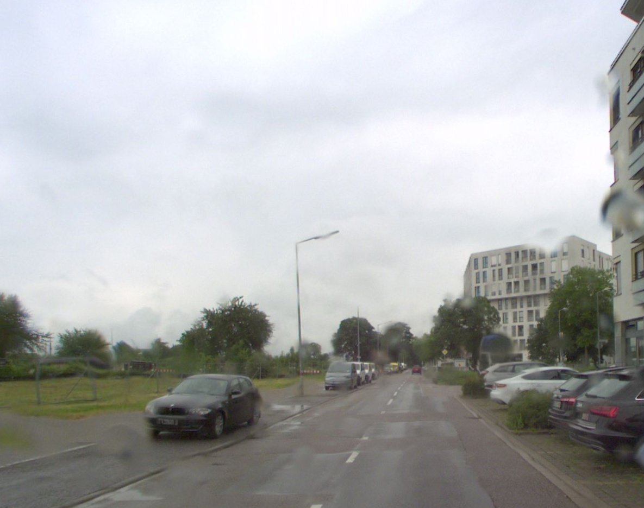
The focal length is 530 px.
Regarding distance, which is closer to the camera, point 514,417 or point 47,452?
point 47,452

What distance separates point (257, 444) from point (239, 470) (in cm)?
287

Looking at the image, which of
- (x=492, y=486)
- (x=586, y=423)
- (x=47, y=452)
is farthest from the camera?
(x=47, y=452)

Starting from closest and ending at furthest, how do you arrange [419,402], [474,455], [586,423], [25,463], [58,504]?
[58,504] → [586,423] → [474,455] → [25,463] → [419,402]

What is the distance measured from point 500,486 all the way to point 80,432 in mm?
10114

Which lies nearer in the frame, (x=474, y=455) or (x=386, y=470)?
(x=386, y=470)

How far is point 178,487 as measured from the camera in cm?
707

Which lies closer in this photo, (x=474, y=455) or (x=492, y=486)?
(x=492, y=486)

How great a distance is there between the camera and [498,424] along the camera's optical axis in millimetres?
12352

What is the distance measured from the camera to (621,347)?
2334 cm

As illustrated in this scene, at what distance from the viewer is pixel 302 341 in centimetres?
2897

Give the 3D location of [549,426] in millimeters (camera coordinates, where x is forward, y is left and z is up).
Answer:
(10919, -5196, -3812)

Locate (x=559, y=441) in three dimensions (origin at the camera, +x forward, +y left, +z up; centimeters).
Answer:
(905, -454, -347)

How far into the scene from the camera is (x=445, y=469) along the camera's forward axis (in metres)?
7.04

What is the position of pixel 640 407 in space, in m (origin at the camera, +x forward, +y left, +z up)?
(6.35, -4.34, -2.00)

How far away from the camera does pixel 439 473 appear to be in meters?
6.70

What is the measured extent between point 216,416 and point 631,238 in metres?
20.6

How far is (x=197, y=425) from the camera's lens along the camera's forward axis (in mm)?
11832

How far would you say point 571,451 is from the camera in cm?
800

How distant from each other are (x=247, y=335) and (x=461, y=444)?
243 ft

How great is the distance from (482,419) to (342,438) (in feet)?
17.1

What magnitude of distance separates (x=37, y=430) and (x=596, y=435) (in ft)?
40.2

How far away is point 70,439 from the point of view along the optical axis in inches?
451
